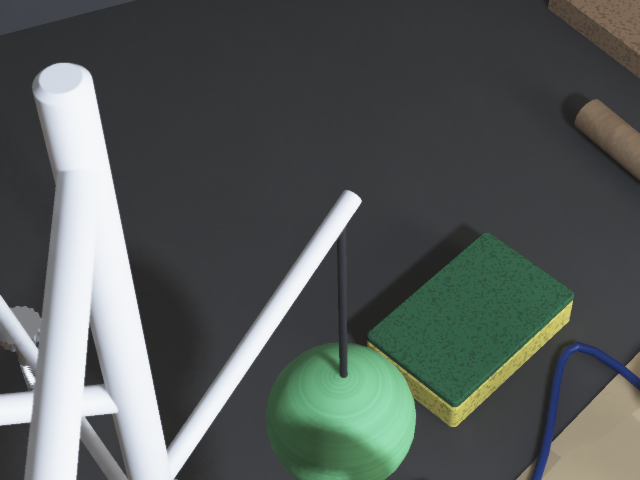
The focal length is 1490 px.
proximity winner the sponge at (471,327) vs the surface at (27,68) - The sponge at (471,327).
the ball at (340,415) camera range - 24.8 inches.
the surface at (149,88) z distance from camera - 42.5 inches.
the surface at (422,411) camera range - 35.6 inches.
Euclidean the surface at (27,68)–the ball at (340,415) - 21.9 inches.
